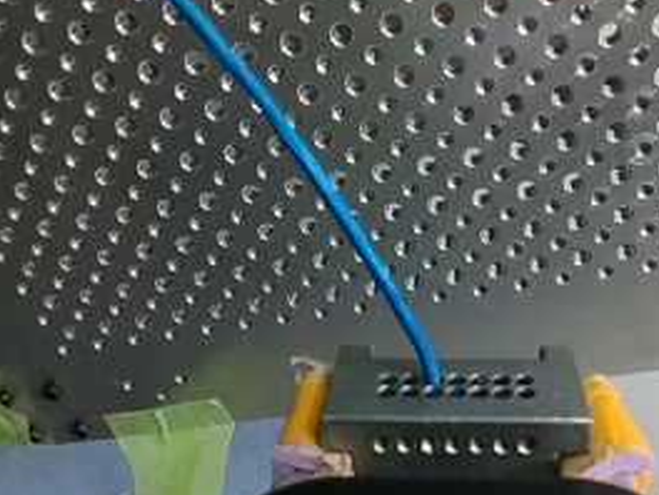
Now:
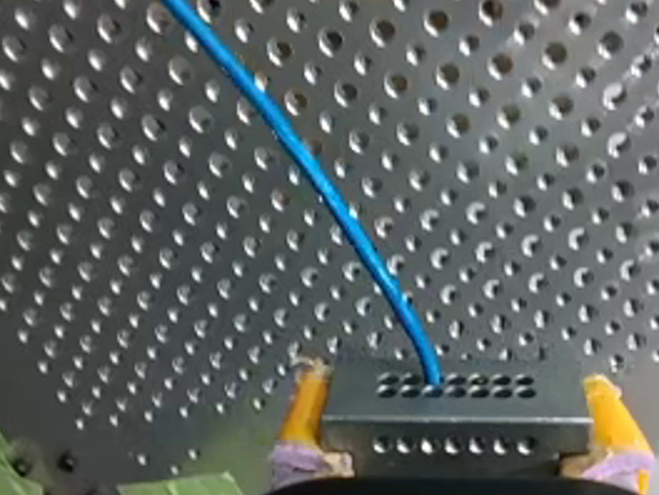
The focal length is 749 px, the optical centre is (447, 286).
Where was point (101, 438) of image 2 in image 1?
[84, 364]
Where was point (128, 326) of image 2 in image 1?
[107, 242]
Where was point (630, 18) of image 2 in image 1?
out of view
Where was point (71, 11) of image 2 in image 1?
out of view
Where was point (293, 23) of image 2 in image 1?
out of view
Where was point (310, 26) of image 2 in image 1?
out of view
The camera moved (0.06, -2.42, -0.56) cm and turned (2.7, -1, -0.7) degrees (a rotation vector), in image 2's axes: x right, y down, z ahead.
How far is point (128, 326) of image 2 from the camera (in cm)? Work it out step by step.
In image 1: (107, 242)
Lens distortion: small
Without the rotation = (107, 242) rotated by (-2.7, 1, 0.7) degrees = (124, 274)
Disparity in y = 274 - 326 = -52 px
Pixels from centre = 274 - 286 = -12 px
Depth = (focal length * move down - pixels from centre * move ahead) / disparity = (749 * (-2.42) - (-12) * (-0.56)) / (-52) = (-1812.58 - 6.72) / (-52) = -1819.3 / (-52) = 35.0 cm
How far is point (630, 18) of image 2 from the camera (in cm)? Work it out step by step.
In image 1: out of view, so can't triangulate
Depth ~ 25.9 cm
